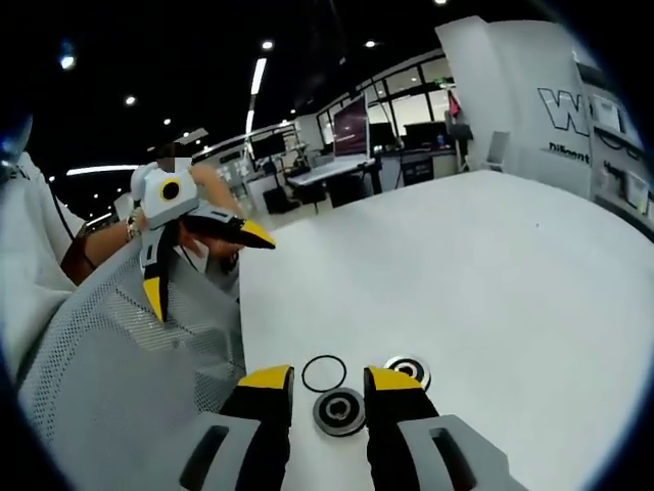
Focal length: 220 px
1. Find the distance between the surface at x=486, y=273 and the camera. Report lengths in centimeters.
24 cm
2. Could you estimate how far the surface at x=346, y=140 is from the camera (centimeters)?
75 cm
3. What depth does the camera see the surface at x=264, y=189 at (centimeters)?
316 cm
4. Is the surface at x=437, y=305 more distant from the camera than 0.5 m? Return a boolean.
false
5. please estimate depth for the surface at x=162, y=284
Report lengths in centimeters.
18 cm
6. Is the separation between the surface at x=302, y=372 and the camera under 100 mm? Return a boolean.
false
